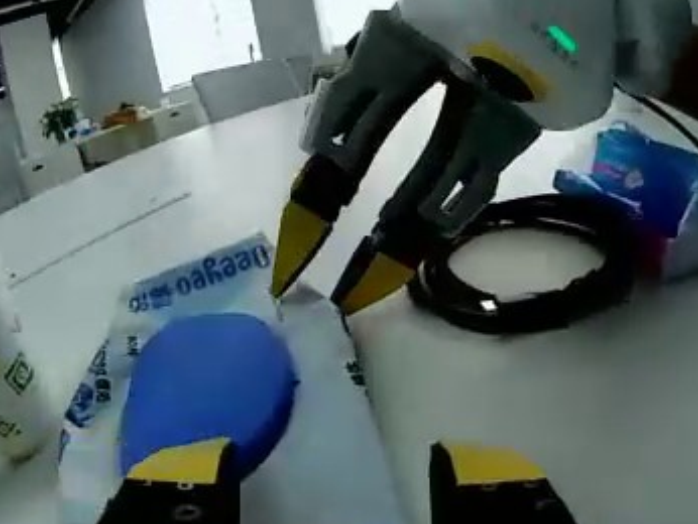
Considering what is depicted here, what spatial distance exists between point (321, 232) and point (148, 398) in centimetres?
10.2

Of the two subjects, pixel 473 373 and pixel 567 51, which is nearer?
pixel 567 51

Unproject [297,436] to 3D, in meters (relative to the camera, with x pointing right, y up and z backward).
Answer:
(-0.017, -0.058, -0.133)

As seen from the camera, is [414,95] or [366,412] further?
[414,95]

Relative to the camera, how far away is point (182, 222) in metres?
0.388

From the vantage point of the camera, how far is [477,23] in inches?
3.90

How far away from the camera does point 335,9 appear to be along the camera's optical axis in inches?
99.33

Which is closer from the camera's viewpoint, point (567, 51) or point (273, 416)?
point (567, 51)

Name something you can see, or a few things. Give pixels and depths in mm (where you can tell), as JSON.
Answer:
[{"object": "wet-wipe packet", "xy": [237, 450]}, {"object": "white worktop", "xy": [658, 381], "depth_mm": 132}, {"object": "blue tissue pack", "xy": [658, 200], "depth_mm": 204}, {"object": "cable", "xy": [535, 267]}]

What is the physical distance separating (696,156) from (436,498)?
0.791ft

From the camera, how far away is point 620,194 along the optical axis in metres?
0.233

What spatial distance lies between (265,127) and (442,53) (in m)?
0.740

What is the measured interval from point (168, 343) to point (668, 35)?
238mm

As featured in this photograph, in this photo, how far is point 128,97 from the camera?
4595 millimetres

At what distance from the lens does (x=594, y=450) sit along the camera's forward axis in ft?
0.384

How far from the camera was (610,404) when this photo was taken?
0.431 feet

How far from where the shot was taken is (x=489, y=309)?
0.182 m

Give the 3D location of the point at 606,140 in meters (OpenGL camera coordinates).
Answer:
(0.192, 0.089, -0.268)
